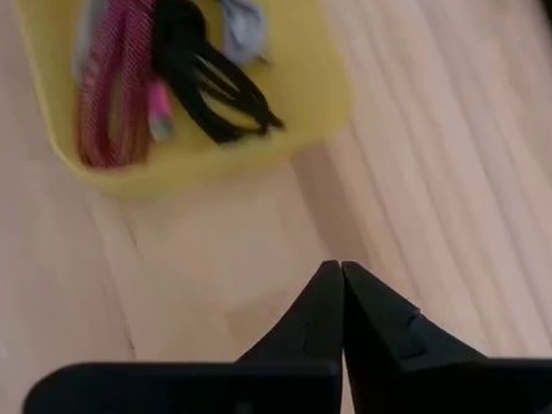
Question: What is the depth value of the spot at 155,308 (m)?
Answer: around 0.210 metres

Question: Checking: how far is the spot at 69,238 from my camera right now (m)?
Answer: around 0.206 metres

Question: At what distance from the camera does the spot at 6,364 appear (m)?
Answer: around 0.188 metres

Question: the spot at 131,264 further than 0.1 metres from cam
(yes/no)
Answer: yes

Question: does the spot at 518,301 sit further than 0.6 metres away from the lens
(yes/no)
Answer: no

